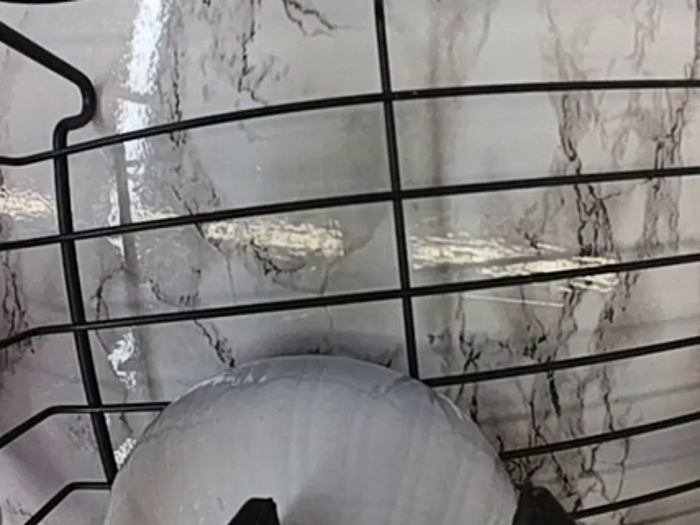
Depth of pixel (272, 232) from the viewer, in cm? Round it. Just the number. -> 17
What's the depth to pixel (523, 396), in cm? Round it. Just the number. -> 18
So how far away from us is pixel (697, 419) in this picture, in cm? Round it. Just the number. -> 17
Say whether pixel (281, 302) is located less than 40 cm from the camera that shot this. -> yes
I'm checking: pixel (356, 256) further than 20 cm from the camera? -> no
